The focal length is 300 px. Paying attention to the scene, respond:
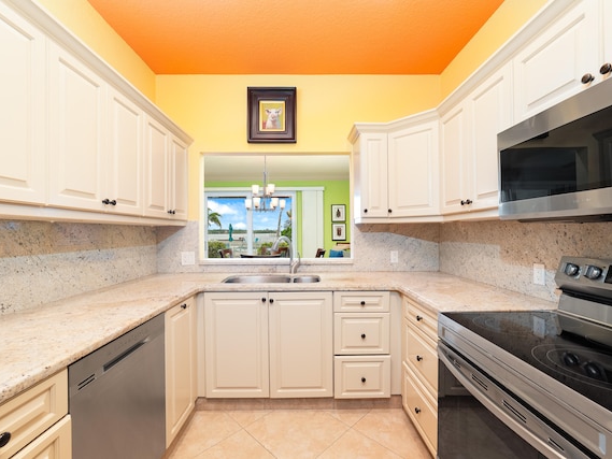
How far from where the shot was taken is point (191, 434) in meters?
1.88

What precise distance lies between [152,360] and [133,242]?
1.21m

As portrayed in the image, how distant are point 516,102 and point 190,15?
1981 mm

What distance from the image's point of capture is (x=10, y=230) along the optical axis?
53.7 inches

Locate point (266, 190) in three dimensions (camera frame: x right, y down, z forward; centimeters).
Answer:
(-45, -44, 340)

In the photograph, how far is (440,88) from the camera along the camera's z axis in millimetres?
2703

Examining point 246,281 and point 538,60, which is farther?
point 246,281

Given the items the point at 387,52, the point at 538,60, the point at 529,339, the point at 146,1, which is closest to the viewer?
the point at 529,339

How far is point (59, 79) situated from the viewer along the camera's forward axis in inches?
48.9

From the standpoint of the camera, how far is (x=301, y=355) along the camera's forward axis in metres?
2.10

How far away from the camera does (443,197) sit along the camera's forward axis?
210cm

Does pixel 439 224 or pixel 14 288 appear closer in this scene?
pixel 14 288

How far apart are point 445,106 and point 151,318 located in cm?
217

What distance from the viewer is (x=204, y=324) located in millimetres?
2078

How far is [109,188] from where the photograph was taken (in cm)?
157

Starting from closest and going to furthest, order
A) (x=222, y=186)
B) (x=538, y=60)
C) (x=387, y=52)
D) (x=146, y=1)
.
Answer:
(x=538, y=60) → (x=146, y=1) → (x=387, y=52) → (x=222, y=186)

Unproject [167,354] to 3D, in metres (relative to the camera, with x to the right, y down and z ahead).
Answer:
(-0.75, 0.67, 1.62)

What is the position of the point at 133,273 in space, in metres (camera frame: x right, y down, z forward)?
(-1.34, 0.34, 2.33)

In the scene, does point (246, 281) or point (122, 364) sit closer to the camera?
point (122, 364)

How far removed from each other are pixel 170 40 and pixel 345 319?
7.84ft

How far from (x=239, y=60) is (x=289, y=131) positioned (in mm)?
684

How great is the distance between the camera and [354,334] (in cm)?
210

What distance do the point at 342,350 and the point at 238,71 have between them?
244 cm
